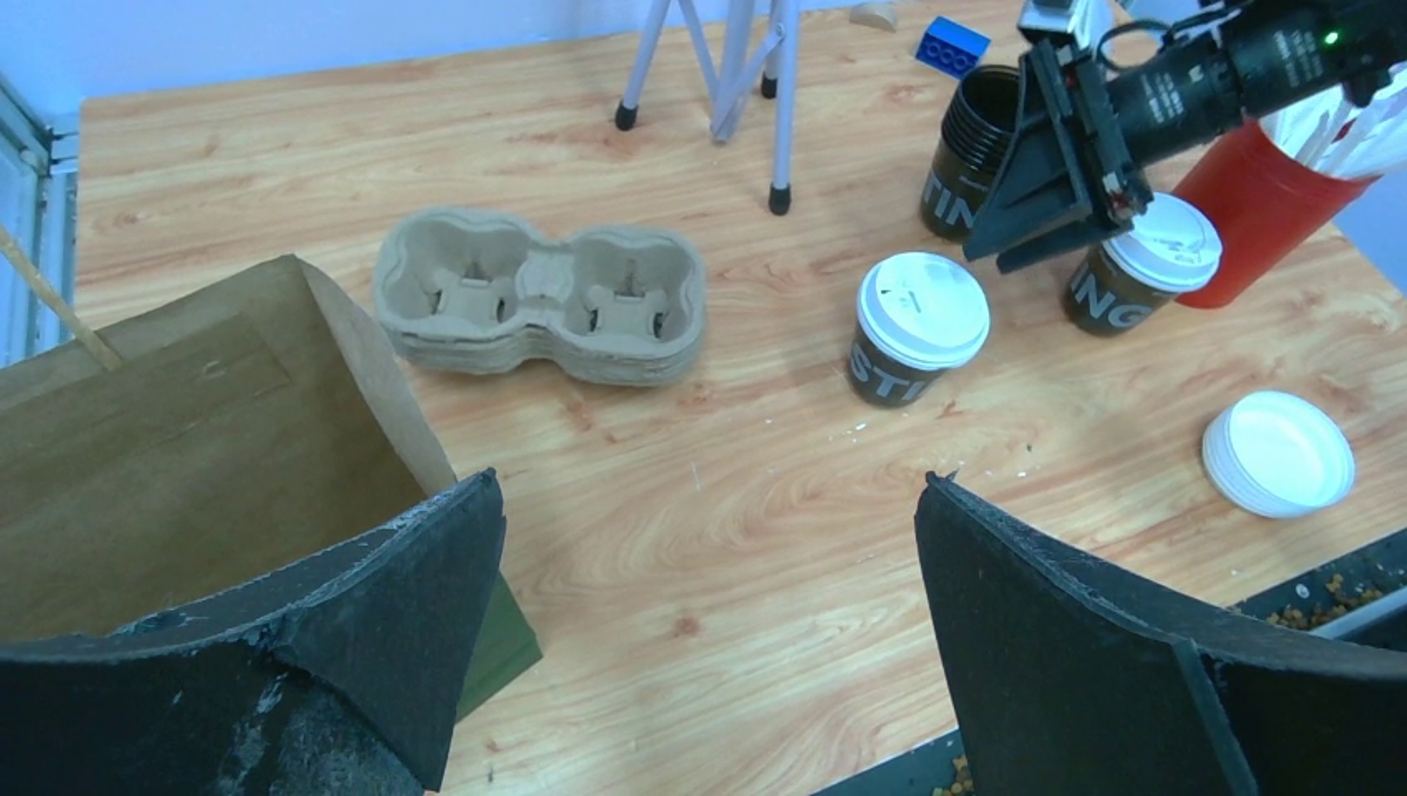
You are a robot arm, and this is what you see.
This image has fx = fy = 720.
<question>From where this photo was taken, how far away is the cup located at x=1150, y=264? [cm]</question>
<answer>52.2 cm</answer>
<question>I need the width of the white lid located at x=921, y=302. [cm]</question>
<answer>8.7 cm</answer>
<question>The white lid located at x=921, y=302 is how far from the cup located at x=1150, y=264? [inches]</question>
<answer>7.6 in</answer>
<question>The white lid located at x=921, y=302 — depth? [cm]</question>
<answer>47.5 cm</answer>
